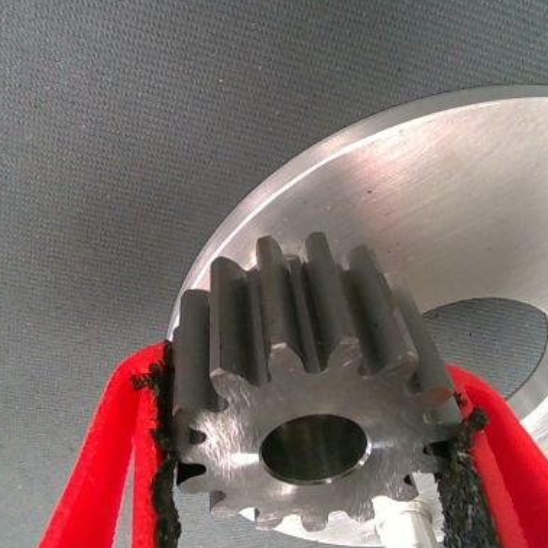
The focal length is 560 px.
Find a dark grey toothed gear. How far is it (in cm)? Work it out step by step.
Position in the image: (313, 401)
Edges: (175, 395), (444, 369)
Size in the image = √((444 − 175)² + (395 − 369)²) = 270 px
Real size ≈ 3.6 cm
Distance from the camera = focal length × real size / size in the image = 560 × 3.6 / 270 = 7.5 cm
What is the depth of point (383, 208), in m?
0.106
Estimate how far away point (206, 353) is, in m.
0.080
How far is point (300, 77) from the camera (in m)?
0.097
